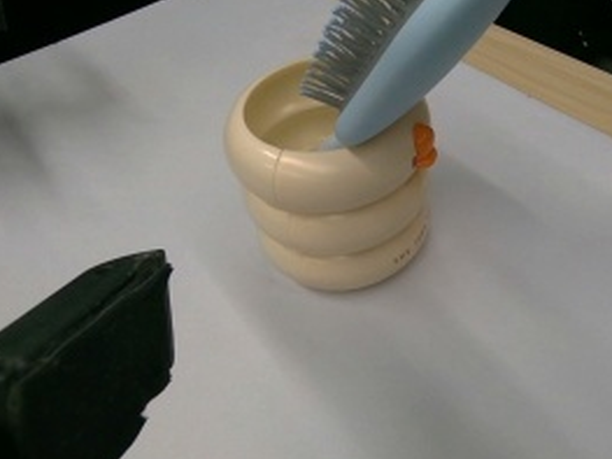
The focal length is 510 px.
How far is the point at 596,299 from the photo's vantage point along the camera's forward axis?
25.5cm

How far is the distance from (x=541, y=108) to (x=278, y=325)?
251mm

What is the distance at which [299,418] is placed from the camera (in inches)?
9.74

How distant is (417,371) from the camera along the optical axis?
250mm

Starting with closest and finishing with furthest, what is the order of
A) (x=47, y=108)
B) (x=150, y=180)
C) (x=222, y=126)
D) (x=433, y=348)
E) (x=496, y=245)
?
(x=433, y=348)
(x=496, y=245)
(x=150, y=180)
(x=222, y=126)
(x=47, y=108)

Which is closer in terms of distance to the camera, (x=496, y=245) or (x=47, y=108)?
(x=496, y=245)

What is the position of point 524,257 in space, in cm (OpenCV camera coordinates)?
(12.7, 1.6, 28.1)

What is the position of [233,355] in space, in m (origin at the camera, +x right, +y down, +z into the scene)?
(-0.038, 0.067, 0.277)

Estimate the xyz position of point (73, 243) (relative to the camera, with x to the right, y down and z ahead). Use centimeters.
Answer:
(-15.3, 0.9, 35.6)

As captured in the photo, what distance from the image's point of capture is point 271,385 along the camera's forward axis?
262mm

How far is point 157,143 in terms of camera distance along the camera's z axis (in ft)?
1.355

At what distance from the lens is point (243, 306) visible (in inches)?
11.65

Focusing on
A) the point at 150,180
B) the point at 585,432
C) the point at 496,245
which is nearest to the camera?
the point at 585,432

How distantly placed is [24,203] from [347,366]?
0.900ft

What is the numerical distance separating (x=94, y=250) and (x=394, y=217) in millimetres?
207

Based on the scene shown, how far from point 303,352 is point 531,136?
22.1cm

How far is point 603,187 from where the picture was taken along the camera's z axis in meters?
0.302

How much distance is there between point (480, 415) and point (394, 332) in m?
0.061

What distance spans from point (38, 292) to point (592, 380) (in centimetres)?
32.0

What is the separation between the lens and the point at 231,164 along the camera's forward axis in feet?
0.810

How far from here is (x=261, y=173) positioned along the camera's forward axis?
0.761 ft

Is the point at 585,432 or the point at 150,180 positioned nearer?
the point at 585,432

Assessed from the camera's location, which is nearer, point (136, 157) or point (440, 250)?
point (440, 250)
